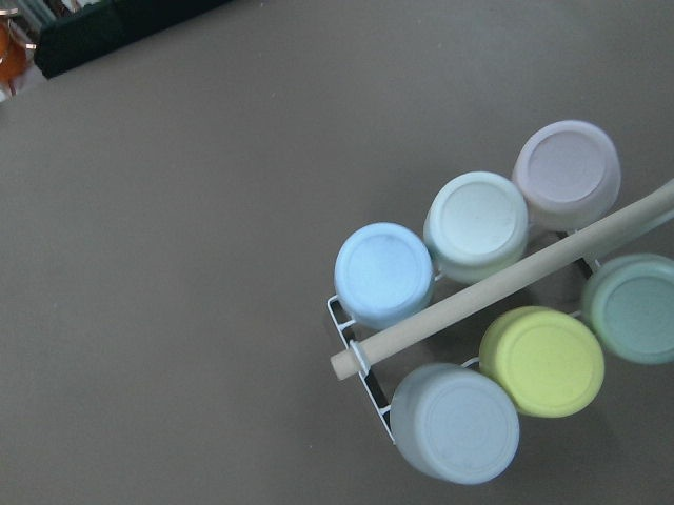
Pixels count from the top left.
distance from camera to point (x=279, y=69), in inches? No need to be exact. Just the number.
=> 21
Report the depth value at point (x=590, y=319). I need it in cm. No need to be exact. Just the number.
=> 30
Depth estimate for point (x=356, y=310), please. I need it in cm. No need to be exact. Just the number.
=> 29
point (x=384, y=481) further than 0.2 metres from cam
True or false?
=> true
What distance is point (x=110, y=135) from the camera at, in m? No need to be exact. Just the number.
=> 0.52
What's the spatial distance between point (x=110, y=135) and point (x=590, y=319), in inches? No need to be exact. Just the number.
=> 19
